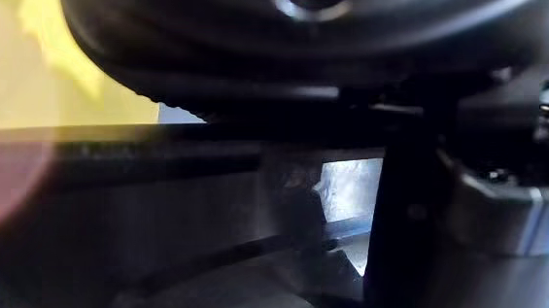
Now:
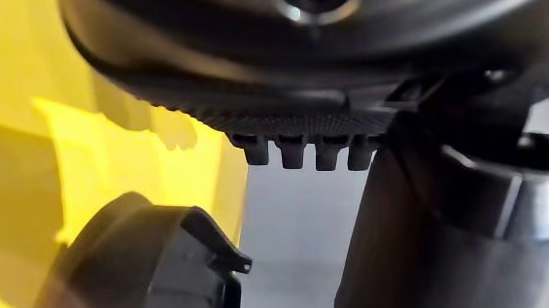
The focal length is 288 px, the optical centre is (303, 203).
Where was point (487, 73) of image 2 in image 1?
on the gripper
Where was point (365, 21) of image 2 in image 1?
on the gripper
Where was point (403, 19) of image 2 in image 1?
on the gripper
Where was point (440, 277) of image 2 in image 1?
on the gripper
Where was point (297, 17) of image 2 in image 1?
moved
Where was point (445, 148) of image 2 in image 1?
on the gripper
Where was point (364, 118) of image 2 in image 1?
on the gripper
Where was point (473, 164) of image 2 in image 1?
on the gripper
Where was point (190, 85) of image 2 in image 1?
on the gripper
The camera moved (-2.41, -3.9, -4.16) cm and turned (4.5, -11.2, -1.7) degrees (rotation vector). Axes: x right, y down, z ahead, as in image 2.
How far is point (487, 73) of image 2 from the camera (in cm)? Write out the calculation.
Match in image 1: it moves with the camera, so can't triangulate
Depth by eye ≈ 5.0 cm
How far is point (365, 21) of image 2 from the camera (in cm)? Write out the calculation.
Match in image 1: it moves with the camera, so can't triangulate
Depth by eye ≈ 4.3 cm
